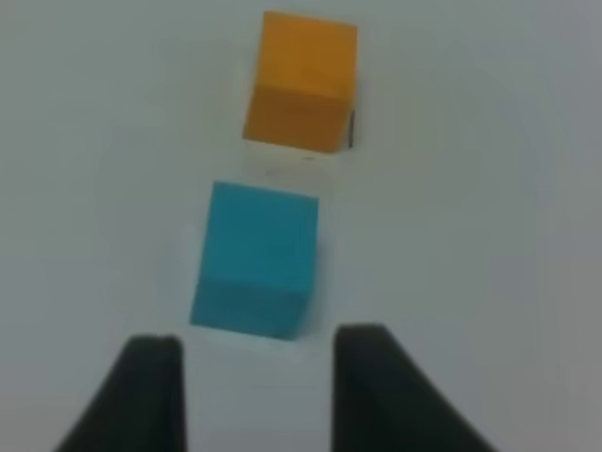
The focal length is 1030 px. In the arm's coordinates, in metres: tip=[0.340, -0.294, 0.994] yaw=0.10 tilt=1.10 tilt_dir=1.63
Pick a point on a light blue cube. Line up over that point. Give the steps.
Light blue cube: at (254, 259)
Spot straight below the gripper: below the image
Error right in the image: about 0.036 m
Error up in the image: about 0.141 m
Image right, in the arm's axes = (cos(yaw), sin(yaw)) = (cos(0.10), sin(0.10)) = (0.995, 0.100)
Image up, in the arm's axes = (-sin(yaw), cos(yaw)) = (-0.100, 0.995)
Move = error right * image right + error up * image up = 0.036 * (0.995, 0.100) + 0.141 * (-0.100, 0.995) = (0.022, 0.144) m
New position = tip + move = (0.340, -0.294) + (0.022, 0.144) = (0.362, -0.150) m
Distance to move = sqrt(0.022^2 + 0.144^2) = 0.146 m
Lined up before moving (within 0.02 m)? 0.146 >= 0.02, so no
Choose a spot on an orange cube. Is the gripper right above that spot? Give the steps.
Orange cube: at (303, 82)
Spot straight below the gripper: below the image
Error right in the image: about 0.059 m
Error up in the image: about 0.220 m
Image right, in the arm's axes = (cos(yaw), sin(yaw)) = (cos(0.10), sin(0.10)) = (0.995, 0.100)
Image up, in the arm's axes = (-sin(yaw), cos(yaw)) = (-0.100, 0.995)
Move = error right * image right + error up * image up = 0.059 * (0.995, 0.100) + 0.220 * (-0.100, 0.995) = (0.037, 0.225) m
New position = tip + move = (0.340, -0.294) + (0.037, 0.225) = (0.377, -0.069) m
Distance to move = sqrt(0.037^2 + 0.225^2) = 0.228 m
Lined up (within 0.02 m)? 0.228 >= 0.02, so no
